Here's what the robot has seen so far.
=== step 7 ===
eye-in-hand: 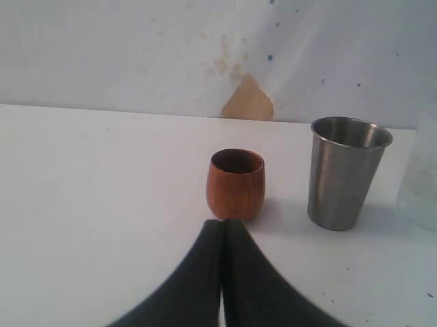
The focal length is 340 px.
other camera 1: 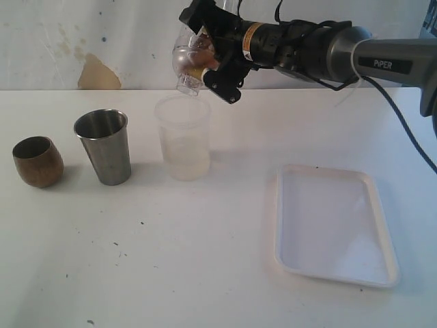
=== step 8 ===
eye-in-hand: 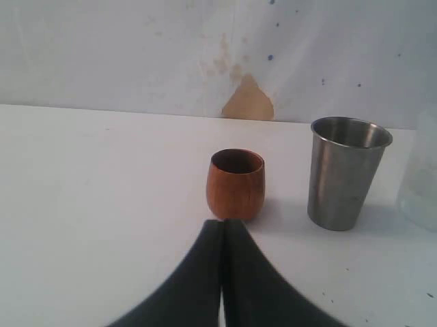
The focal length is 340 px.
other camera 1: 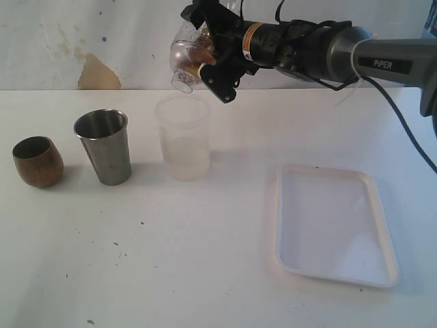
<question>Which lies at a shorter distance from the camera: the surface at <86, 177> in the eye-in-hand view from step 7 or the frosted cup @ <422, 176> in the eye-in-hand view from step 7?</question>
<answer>the frosted cup @ <422, 176> in the eye-in-hand view from step 7</answer>
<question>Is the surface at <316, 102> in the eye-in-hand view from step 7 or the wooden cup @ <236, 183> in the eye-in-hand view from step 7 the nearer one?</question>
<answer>the wooden cup @ <236, 183> in the eye-in-hand view from step 7</answer>
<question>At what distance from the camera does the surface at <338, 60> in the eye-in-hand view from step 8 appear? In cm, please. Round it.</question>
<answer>~65 cm</answer>
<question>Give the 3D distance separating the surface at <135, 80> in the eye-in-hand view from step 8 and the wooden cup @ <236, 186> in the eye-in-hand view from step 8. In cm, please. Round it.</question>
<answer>~41 cm</answer>
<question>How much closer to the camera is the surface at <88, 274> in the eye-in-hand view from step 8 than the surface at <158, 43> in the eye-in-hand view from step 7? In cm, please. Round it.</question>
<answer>32 cm</answer>
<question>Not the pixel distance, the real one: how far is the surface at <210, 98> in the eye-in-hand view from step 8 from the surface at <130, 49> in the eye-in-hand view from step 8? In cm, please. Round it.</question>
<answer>~19 cm</answer>
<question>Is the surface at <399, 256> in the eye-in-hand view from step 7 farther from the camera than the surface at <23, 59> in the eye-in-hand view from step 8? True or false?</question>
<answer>false</answer>
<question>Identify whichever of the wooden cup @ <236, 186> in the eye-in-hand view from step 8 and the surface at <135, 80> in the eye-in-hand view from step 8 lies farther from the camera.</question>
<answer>the surface at <135, 80> in the eye-in-hand view from step 8</answer>
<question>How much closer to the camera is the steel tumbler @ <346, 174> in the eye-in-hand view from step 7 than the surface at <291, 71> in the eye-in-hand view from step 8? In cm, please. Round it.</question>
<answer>31 cm</answer>
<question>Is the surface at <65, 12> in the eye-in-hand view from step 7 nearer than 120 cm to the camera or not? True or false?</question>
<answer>true</answer>
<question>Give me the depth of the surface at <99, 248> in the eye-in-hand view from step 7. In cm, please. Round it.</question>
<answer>~37 cm</answer>
